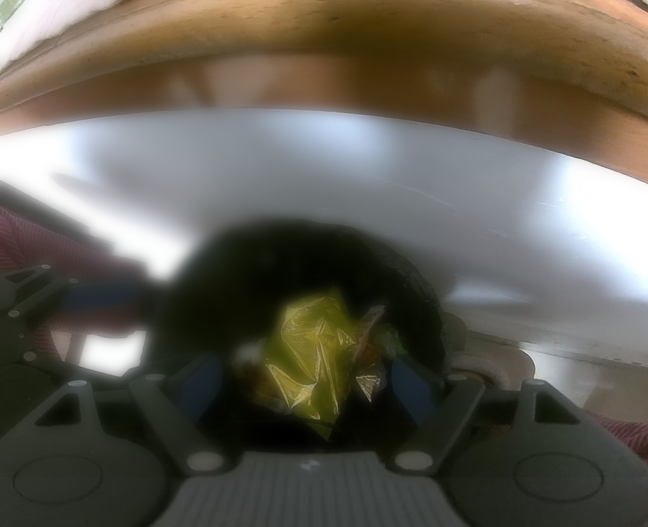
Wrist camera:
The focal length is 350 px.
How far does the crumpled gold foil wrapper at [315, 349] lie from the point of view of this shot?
34.7 centimetres
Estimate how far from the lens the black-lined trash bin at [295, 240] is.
33.3 centimetres
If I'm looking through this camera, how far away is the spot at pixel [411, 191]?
21.5 centimetres
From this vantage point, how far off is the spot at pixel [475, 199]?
19.9 centimetres
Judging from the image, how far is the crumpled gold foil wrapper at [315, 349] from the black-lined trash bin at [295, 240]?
10.9 centimetres
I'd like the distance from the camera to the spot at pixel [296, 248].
34.6 centimetres
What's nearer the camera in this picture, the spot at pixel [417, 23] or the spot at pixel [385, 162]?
the spot at pixel [417, 23]
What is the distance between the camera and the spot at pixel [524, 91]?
8.1 centimetres
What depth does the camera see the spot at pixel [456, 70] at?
8.5 centimetres
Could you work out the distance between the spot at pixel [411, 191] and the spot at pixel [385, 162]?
3.2 centimetres
